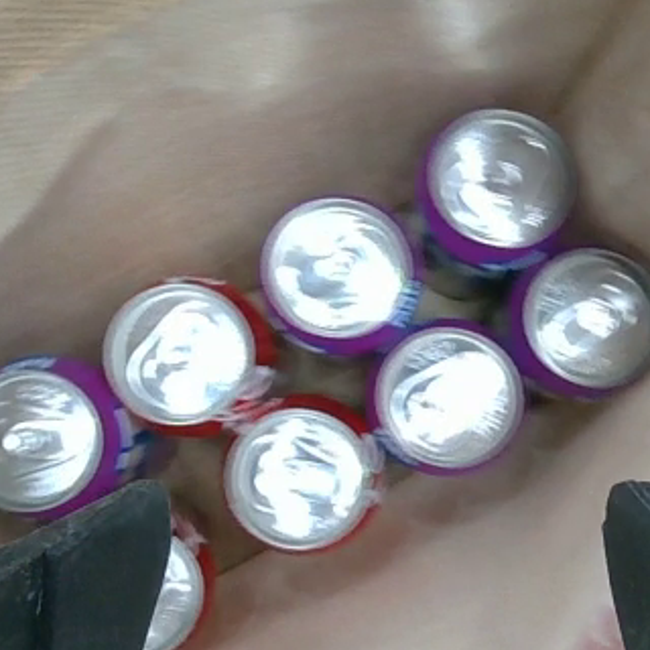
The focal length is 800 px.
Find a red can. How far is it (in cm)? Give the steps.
Position in the image: (189, 352)
Opposite edges: (118, 397), (263, 315)
Span in pixels = √((263 − 118)² + (397 − 315)²) = 167 px
True span ≈ 6.4 cm
Depth = focal length × true span / span in pixels = 800 × 6.4 / 167 = 30.7 cm
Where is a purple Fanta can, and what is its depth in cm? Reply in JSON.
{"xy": [45, 439], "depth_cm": 30.3}
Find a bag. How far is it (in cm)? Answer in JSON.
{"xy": [108, 133], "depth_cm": 23.3}
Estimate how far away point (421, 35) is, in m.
0.241
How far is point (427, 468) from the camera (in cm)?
31.6
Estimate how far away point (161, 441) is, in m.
0.357
